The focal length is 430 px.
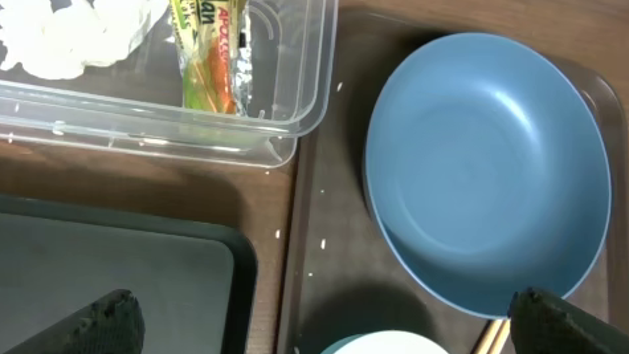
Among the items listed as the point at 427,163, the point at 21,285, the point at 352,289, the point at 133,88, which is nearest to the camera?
the point at 21,285

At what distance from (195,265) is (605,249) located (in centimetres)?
33.7

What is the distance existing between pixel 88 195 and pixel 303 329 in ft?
0.538

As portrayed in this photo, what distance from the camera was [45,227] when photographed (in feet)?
0.857

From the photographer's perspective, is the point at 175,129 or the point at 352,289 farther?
the point at 352,289

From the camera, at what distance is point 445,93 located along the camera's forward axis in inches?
13.44

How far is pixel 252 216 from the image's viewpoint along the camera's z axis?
29.7 centimetres

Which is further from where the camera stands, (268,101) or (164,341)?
(268,101)

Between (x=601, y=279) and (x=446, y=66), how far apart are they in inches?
8.76

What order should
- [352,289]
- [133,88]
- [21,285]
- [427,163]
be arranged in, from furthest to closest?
[427,163]
[352,289]
[133,88]
[21,285]

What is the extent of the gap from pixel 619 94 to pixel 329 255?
1.085 ft

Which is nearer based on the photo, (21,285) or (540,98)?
(21,285)

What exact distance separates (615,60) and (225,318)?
0.429 meters

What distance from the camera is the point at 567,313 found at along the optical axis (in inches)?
2.96

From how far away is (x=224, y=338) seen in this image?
28.0cm

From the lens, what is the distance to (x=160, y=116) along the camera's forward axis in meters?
0.195

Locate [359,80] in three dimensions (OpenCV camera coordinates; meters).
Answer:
(0.035, -0.075, 0.331)

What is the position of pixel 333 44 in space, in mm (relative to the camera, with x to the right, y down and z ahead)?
(10, -68, 218)

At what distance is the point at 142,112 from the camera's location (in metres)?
0.190

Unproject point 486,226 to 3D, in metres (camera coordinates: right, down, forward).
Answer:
(0.138, 0.039, 0.342)

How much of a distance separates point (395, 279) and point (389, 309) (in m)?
0.022

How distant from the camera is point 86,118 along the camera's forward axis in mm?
258

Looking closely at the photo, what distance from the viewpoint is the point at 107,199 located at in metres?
0.274
